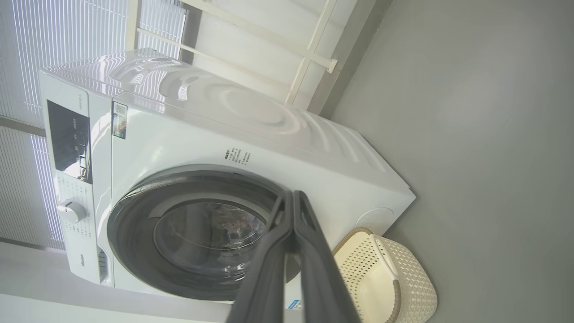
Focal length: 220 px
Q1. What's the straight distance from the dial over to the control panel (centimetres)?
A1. 16.4

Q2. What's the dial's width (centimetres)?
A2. 5.7

